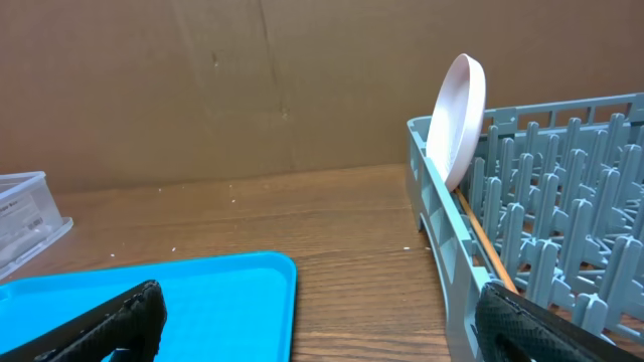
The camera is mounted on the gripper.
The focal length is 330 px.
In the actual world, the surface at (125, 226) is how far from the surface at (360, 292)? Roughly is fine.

Roughly 17 in

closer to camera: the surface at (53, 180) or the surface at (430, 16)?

The surface at (430, 16)

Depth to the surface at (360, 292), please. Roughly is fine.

Roughly 13 in

